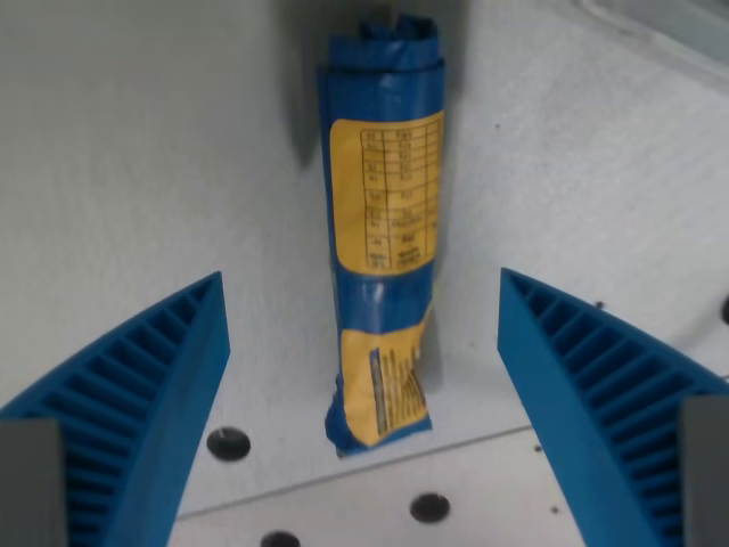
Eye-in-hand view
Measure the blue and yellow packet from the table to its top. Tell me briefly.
Its top is 1.4 inches up.
